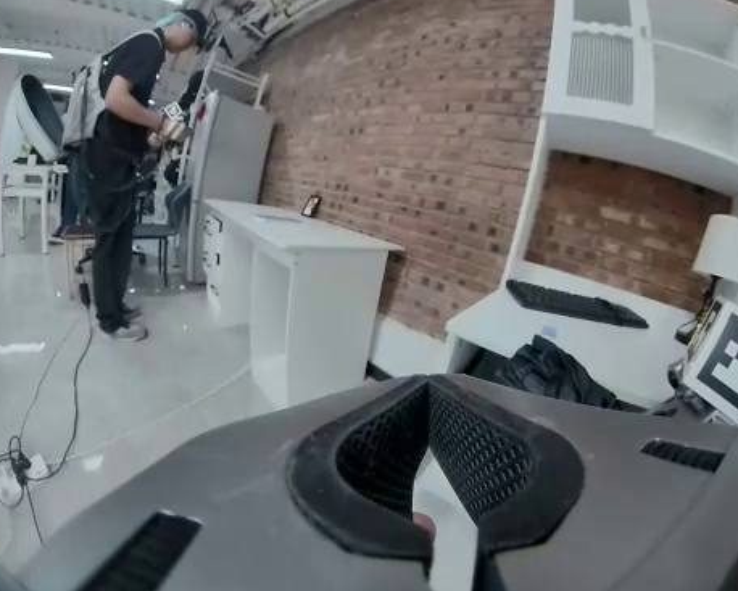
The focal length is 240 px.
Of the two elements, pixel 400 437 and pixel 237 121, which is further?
pixel 237 121

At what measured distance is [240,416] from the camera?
95.9 cm

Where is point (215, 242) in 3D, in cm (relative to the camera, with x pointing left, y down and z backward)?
(90.2, -27.7, -132.3)

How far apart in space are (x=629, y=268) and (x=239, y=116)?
2514mm

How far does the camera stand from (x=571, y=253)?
666 millimetres

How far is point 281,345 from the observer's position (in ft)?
3.981

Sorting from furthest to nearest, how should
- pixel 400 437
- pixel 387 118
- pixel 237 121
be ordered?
pixel 237 121 > pixel 387 118 > pixel 400 437

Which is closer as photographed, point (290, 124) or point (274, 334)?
point (274, 334)

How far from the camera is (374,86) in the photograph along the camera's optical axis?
1.099 metres

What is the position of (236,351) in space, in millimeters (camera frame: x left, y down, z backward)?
(735, 322, -1320)

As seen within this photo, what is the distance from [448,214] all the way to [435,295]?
1.204 feet

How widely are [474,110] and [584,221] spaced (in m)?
0.660

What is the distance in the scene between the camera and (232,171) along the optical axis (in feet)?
5.585

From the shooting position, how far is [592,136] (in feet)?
1.328

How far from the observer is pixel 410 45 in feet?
2.957

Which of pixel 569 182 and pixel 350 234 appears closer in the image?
pixel 569 182

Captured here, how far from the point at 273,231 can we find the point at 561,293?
938mm

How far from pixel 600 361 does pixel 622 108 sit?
0.608m

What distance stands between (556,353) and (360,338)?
98.5 centimetres

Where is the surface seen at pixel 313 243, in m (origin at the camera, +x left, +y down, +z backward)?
(0.186, -0.165, -0.793)

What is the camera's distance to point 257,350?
113.7cm

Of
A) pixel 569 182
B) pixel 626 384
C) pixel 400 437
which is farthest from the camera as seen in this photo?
pixel 569 182

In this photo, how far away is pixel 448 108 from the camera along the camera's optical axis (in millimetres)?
856
